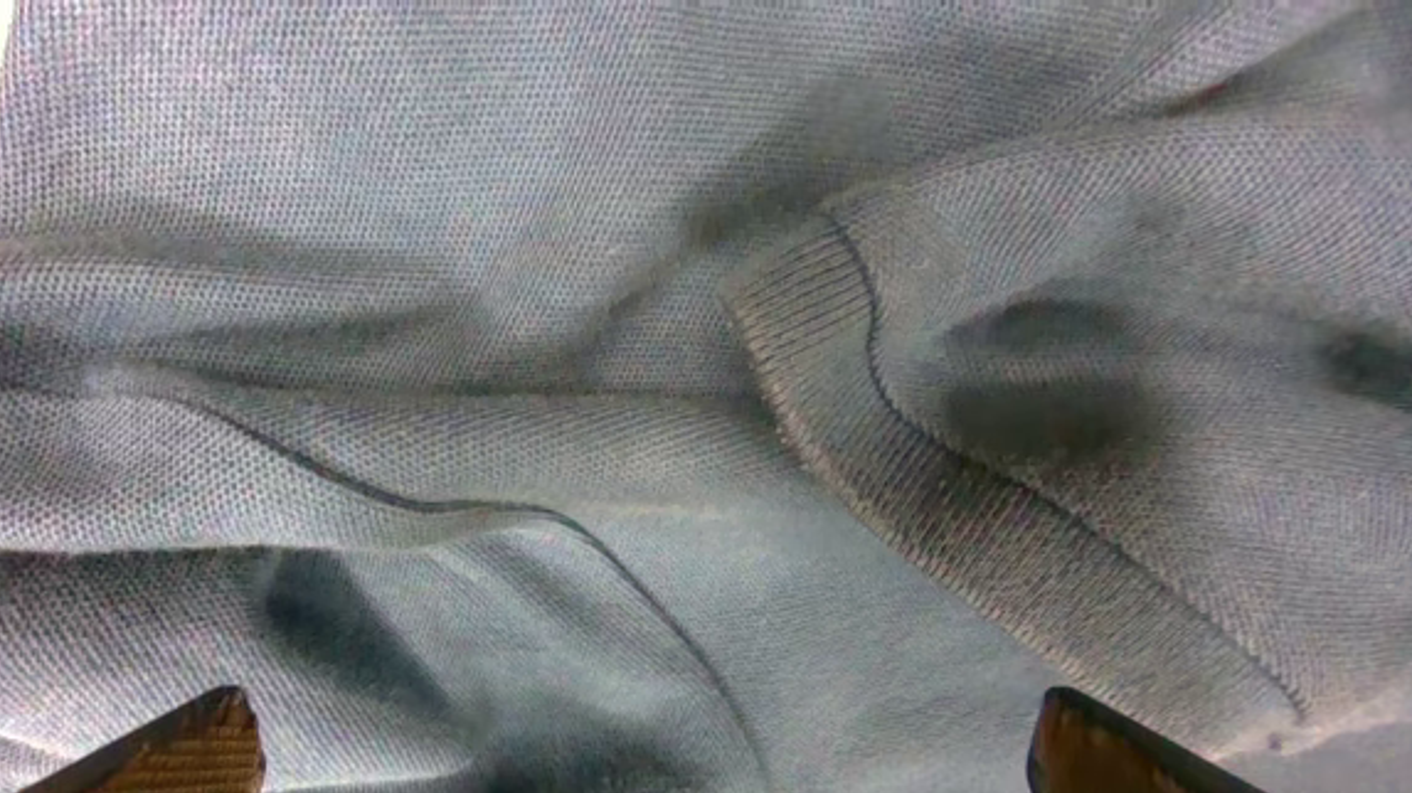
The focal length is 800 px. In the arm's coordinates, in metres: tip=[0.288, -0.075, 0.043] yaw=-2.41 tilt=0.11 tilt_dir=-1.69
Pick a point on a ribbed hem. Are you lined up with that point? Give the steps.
Ribbed hem: at (922, 496)
Going straight down, the gripper lands at: (622, 520)
Gap right in the image ~ 0.043 m
Gap up in the image ~ 0.015 m
Image right, in the arm's axes = (cos(yaw), sin(yaw)) = (cos(-2.41), sin(-2.41)) = (-0.744, -0.668)
Image up, in the arm's axes = (-sin(yaw), cos(yaw)) = (0.668, -0.744)
Move = gap right * image right + gap up * image up = 0.043 * (-0.744, -0.668) + 0.015 * (0.668, -0.744) = (-0.022, -0.040) m
Target = tip + move = (0.288, -0.075) + (-0.022, -0.040) = (0.266, -0.115) m
Length of the move = sqrt((-0.022)**2 + (-0.040)**2) = 0.046 m
Lined up (within 0.02 m)? 0.046 >= 0.02, so no
